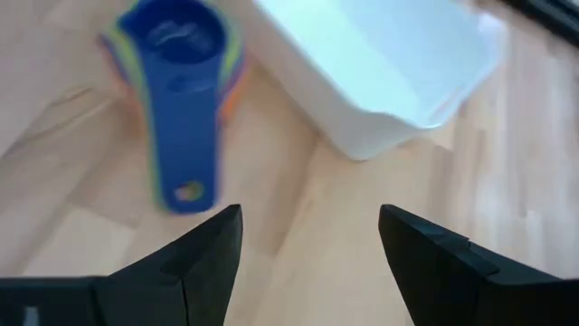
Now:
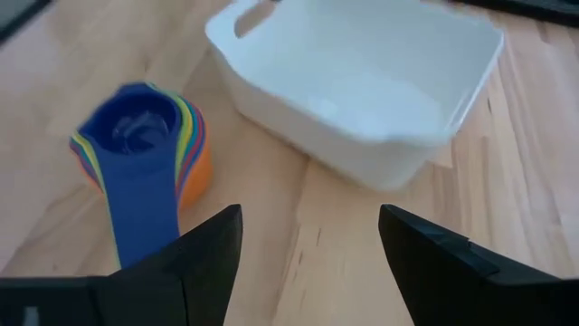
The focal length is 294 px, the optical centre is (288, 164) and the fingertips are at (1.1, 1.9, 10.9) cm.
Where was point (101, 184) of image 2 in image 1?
[139, 89]
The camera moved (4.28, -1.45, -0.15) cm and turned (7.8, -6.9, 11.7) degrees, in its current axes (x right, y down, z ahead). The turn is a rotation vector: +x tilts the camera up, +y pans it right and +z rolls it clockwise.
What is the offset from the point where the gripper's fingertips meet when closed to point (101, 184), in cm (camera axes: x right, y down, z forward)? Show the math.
Match in image 1: (139, 89)
Lens distortion: small
Corrected for the turn = (139, 89) rotated by (-7.8, 6.9, -11.7) degrees = (176, 159)
Disparity in x = 176 − 101 = 75 px
Pixels from centre = 176 − 288 = -112 px
Depth = (focal length × move right − pixels from centre × move ahead) / disparity = (294 × 4.28 − (-112) × (-0.15)) / 75 = (1258.32 − 16.8) / 75 = 1241.52 / 75 = 16.6 cm
Right of the camera = (x − centre x) × depth / focal length = (101 − 288) × 16.6 / 294 = -10.6 cm
Down from the camera = (y − centre y) × depth / focal length = (184 − 164) × 16.6 / 294 = 1.1 cm
From the fingertips = (right, down, depth) − fingertips = (-10.6, 1.1, 16.6) − (1.1, 1.9, 10.9) = (-11.7, -0.8, 5.7) cm
Would the fingertips close on that exact spot? no
